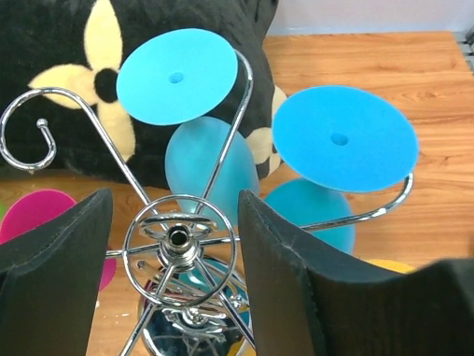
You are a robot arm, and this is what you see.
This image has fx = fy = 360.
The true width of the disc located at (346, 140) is 7.3 centimetres.
